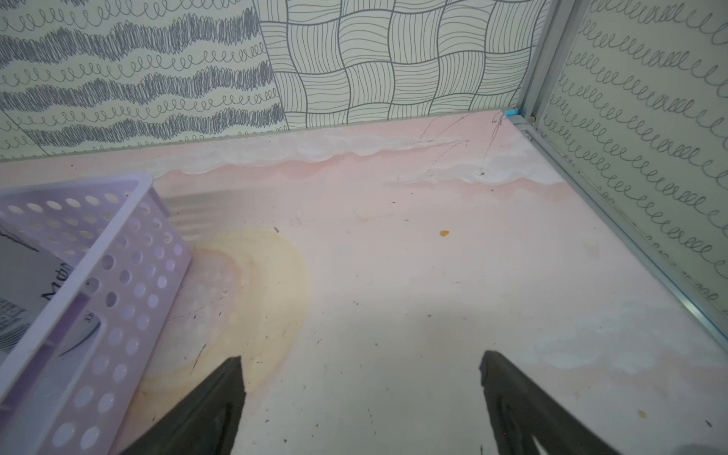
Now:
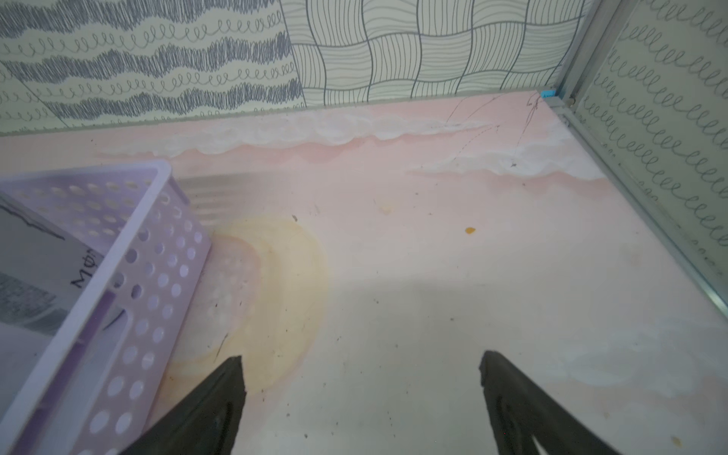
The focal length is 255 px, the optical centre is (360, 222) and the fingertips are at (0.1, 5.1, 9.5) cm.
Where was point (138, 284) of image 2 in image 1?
[113, 291]
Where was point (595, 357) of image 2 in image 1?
[564, 341]
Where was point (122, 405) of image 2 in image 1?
[89, 419]
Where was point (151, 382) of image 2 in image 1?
[122, 396]
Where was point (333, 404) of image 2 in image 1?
[313, 406]
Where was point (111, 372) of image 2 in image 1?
[79, 383]
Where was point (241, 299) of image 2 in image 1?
[221, 310]
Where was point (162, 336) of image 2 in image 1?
[136, 348]
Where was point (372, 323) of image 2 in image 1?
[353, 325]
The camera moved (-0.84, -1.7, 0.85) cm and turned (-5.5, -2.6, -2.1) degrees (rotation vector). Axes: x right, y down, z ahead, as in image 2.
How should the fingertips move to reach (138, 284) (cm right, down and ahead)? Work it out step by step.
Match in image 1: (113, 291)
Lens distortion: small
Corrected for the turn = (113, 291) rotated by (5.5, 2.6, 2.1) degrees = (137, 255)
Parallax in y = 255 - 284 = -29 px
Pixels from centre = 255 - 222 = 33 px
Depth = (focal length * move down - pixels from centre * move ahead) / parallax = (255 * (-1.7) - 33 * 0.85) / (-29) = (-433.5 - 28.05) / (-29) = -461.55 / (-29) = 15.9 cm
Right of the camera: about -13.9 cm
Down from the camera: about 3.6 cm
Offset = (right, down, depth) - fingertips = (-13.9, 3.6, 15.9) - (0.1, 5.1, 9.5) = (-14.0, -1.5, 6.4) cm
Is that point where the fingertips would close? no
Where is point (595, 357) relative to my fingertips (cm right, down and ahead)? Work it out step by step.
Match in image 1: (564, 341)
Lens distortion: small
Corrected for the turn = (564, 341) rotated by (5.5, 2.6, 2.1) degrees = (571, 324)
Parallax in y = 324 - 357 = -33 px
Pixels from centre = 324 - 222 = 102 px
Depth = (focal length * move down - pixels from centre * move ahead) / parallax = (255 * (-1.7) - 102 * 0.85) / (-33) = (-433.5 - 86.7) / (-33) = -520.2 / (-33) = 15.8 cm
Right of the camera: about 14.6 cm
Down from the camera: about 7.8 cm
Offset = (right, down, depth) - fingertips = (14.6, 7.8, 15.8) - (0.1, 5.1, 9.5) = (14.5, 2.7, 6.3) cm
Is that point where the fingertips would close? no
